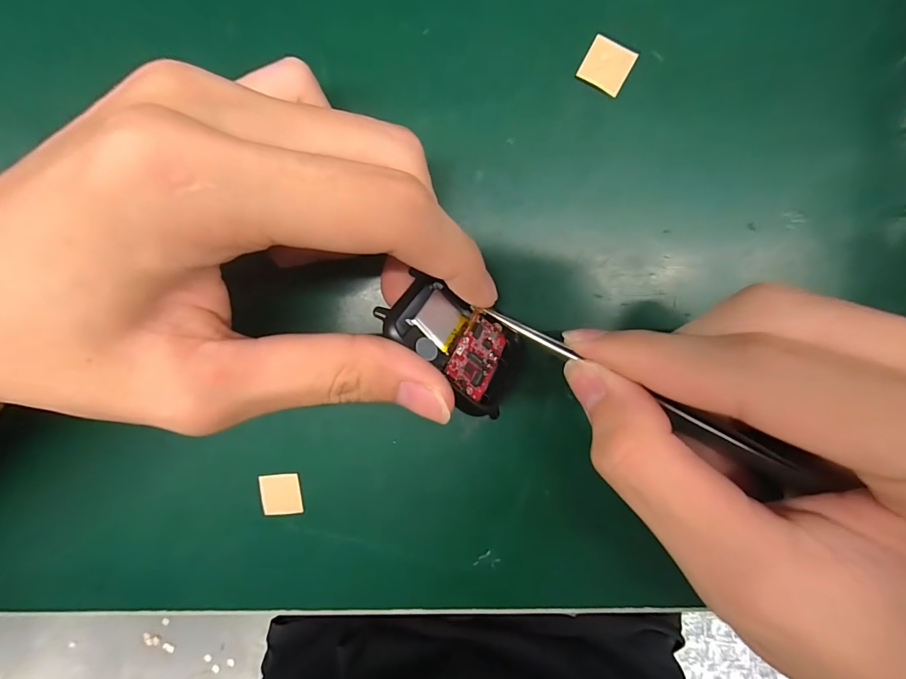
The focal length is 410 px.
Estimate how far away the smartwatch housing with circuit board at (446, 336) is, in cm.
13.1
